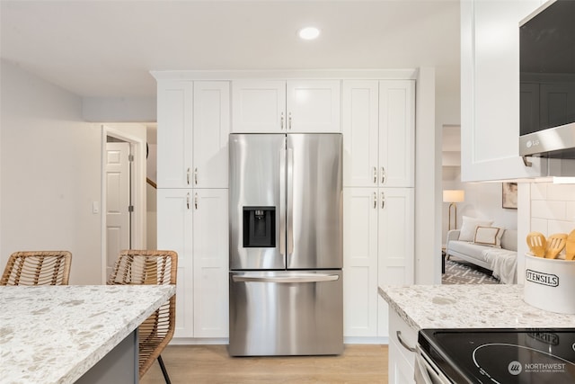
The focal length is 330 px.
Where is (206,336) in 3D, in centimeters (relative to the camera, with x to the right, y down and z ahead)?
(-69, 122, 277)

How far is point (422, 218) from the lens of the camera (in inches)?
106

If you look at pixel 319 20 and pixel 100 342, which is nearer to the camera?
pixel 100 342

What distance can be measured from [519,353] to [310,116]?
2.21m

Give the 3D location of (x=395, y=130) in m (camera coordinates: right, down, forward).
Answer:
(0.92, -0.52, 2.78)

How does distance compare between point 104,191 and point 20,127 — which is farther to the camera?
point 104,191

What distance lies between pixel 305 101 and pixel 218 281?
1.69 metres

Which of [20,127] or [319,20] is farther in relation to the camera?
[20,127]

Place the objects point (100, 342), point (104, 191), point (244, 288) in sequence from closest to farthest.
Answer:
1. point (100, 342)
2. point (244, 288)
3. point (104, 191)

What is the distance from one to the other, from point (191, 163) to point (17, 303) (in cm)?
169

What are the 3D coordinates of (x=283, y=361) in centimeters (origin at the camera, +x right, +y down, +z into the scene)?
(-3, 131, 254)

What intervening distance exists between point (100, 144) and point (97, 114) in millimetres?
425

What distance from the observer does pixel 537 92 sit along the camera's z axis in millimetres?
911

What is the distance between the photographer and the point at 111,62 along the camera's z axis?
8.48ft

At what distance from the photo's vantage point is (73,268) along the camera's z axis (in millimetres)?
3432

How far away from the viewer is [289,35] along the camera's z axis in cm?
212

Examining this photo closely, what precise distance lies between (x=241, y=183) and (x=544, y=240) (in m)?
1.91

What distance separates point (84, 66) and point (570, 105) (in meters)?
3.13

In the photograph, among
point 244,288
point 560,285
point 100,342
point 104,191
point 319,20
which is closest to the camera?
point 100,342

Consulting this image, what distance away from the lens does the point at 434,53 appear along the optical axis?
2391 millimetres

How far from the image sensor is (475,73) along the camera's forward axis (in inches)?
51.0

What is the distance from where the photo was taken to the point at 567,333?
3.25ft

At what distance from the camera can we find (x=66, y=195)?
3.32m
